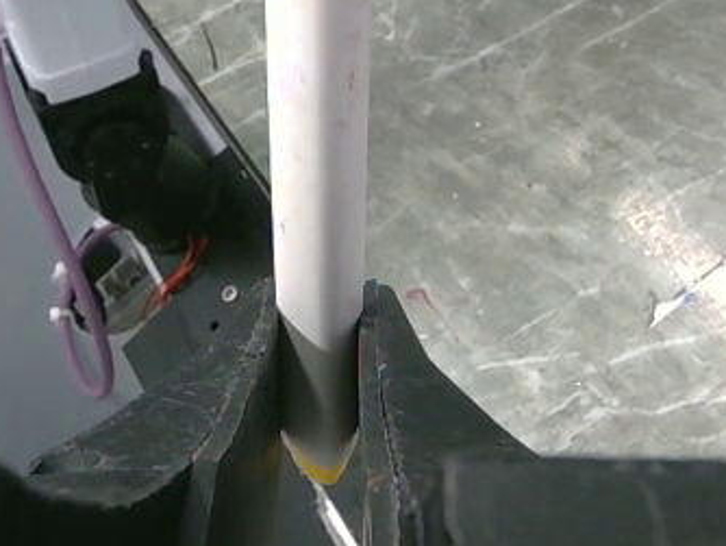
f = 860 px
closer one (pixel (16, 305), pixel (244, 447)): Pixel (244, 447)
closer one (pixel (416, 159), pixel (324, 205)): Pixel (324, 205)
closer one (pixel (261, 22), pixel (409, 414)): Pixel (409, 414)
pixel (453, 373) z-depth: 0.439 m
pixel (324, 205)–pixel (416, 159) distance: 0.386 m
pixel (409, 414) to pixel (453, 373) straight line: 0.353 m
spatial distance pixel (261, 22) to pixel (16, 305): 0.258 m
